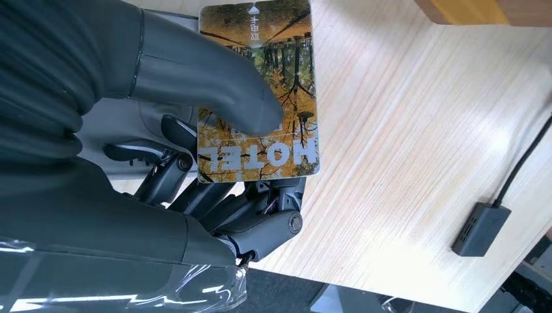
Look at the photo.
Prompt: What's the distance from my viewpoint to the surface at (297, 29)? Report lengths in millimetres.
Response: 117 millimetres or so.

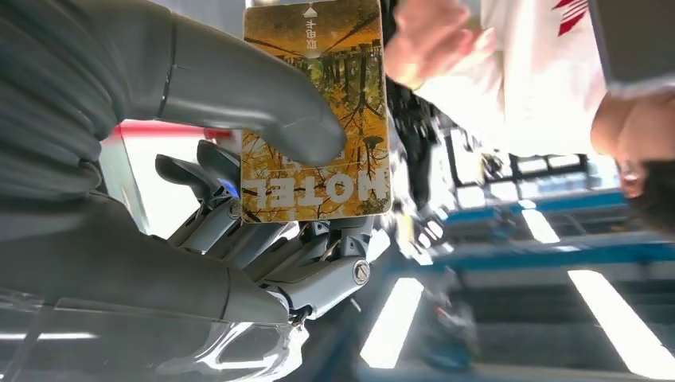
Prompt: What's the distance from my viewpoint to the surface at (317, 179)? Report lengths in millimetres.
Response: 121 millimetres or so.

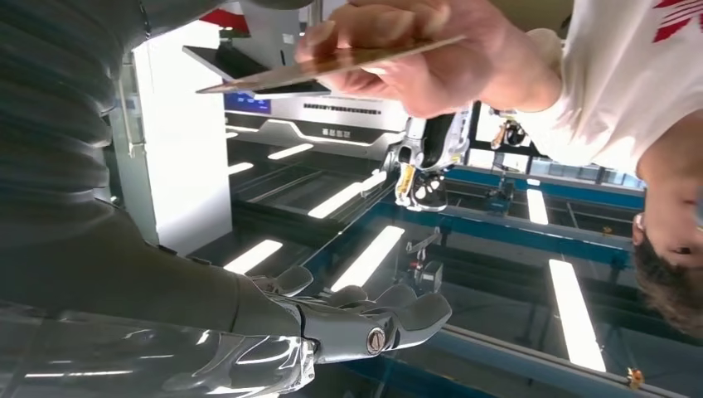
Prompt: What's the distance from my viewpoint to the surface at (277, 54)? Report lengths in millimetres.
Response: 1194 millimetres or so.

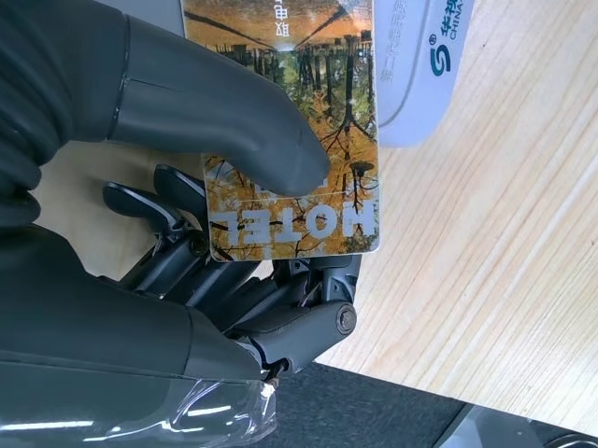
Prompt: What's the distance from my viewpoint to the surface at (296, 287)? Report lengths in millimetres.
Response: 135 millimetres or so.

